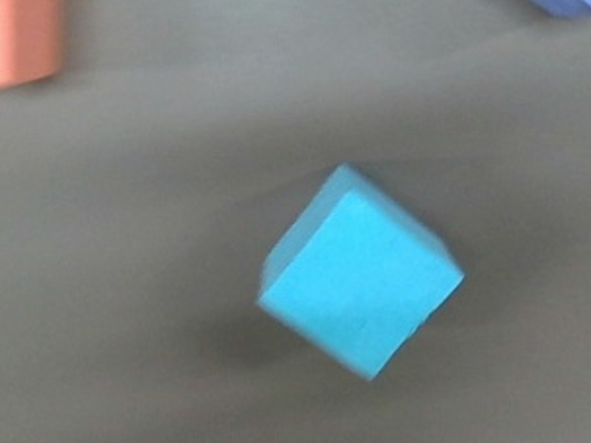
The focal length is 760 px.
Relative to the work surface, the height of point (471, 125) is 0.000m.
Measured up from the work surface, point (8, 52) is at 0.058m.
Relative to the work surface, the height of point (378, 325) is 0.060m.
